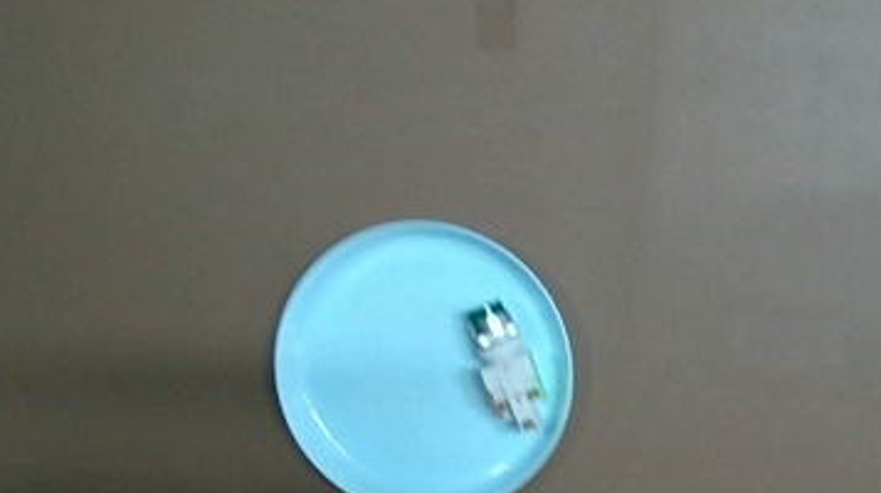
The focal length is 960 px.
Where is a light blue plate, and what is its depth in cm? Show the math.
Location: (391, 415)
Endpoints: (275, 369), (571, 369)
Span in the image = 571 - 275 = 296 px
Physical span ~ 18.4 cm
Distance from the camera = focal length * physical span / span in the image = 960 * 18.4 / 296 = 59.7 cm
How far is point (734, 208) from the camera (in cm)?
57.8
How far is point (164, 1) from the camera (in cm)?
56.5
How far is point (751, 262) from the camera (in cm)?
58.4
